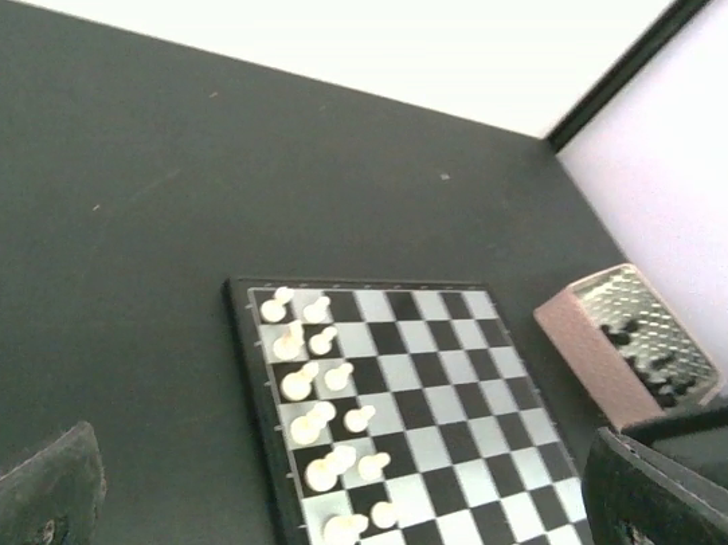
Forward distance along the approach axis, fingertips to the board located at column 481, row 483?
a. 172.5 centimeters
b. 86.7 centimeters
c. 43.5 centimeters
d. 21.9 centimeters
d
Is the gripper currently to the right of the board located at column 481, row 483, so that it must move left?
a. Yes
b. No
b
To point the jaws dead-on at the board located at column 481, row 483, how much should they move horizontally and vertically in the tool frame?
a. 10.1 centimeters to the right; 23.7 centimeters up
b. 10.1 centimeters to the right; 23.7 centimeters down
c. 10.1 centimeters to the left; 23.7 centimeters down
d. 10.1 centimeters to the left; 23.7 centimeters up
b
